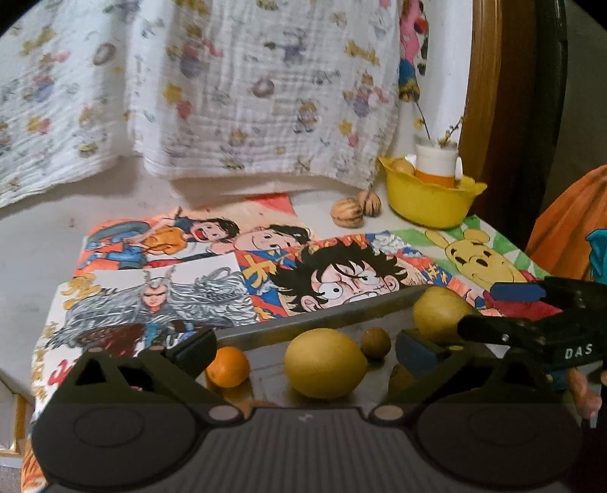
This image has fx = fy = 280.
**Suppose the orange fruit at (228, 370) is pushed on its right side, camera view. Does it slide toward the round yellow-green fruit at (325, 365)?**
No

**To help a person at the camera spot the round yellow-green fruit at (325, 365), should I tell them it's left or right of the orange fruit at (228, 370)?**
Right

